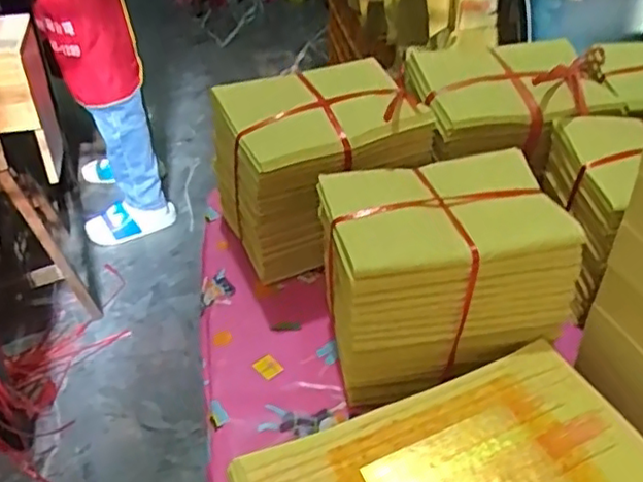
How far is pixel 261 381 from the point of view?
549mm

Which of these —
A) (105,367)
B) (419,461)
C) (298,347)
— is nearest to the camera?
(419,461)

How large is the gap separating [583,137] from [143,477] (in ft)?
3.452

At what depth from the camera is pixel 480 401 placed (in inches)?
17.58

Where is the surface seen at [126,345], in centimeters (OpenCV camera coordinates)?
(-44.5, 23.8, 153.3)

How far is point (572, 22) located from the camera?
123.3 centimetres

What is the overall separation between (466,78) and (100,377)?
1127 millimetres

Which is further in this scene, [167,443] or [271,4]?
[271,4]

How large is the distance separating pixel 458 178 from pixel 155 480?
99.5 cm

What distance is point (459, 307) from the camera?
47.0 centimetres

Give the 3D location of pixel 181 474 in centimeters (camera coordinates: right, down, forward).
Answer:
(-26.7, 44.7, 128.8)

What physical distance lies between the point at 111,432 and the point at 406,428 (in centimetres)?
107.2

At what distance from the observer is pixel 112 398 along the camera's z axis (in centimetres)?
141.7

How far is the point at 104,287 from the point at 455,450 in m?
1.412

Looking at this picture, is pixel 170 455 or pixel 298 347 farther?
pixel 170 455

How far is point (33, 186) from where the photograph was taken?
1.654m

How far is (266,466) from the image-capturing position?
0.408m

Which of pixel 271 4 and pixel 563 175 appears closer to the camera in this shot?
pixel 563 175

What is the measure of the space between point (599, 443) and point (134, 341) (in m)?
1.267

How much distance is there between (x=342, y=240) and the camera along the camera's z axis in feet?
1.596

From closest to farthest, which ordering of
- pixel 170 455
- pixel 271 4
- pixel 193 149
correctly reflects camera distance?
pixel 170 455, pixel 193 149, pixel 271 4

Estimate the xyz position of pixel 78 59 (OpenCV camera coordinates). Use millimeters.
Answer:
(-563, -422, 1560)

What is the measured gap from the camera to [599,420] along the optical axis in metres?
0.430
